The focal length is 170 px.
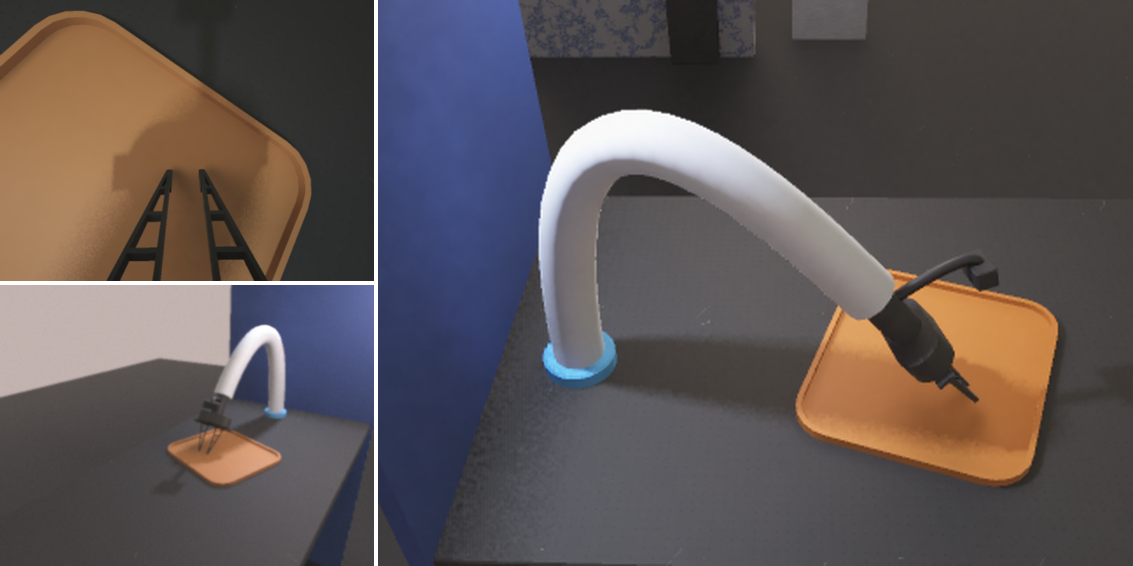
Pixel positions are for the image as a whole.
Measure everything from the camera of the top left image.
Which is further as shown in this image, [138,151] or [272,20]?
[272,20]

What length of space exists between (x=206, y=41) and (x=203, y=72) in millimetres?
40

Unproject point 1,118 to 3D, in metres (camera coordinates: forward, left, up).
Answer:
(0.143, 0.155, 0.019)

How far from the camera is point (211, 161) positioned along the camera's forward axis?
169mm

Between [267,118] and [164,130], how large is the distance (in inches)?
4.58

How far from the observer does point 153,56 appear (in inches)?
6.64

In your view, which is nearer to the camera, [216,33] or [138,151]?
[138,151]

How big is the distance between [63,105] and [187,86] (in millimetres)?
116

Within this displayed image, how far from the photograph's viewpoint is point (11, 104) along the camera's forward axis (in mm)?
146

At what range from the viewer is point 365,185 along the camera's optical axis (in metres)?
0.20

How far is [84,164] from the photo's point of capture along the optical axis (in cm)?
14.8

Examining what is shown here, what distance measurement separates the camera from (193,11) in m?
0.20

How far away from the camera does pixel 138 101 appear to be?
166mm

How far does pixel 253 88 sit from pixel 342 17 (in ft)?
0.63

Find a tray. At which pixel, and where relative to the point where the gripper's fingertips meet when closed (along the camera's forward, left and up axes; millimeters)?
[114,151], offset (-1, 63, 19)

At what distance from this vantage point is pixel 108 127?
0.515 ft

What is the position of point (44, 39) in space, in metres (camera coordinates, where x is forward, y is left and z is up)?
(0.160, 0.133, 0.094)

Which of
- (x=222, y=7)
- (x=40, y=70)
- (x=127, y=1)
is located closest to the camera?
(x=40, y=70)
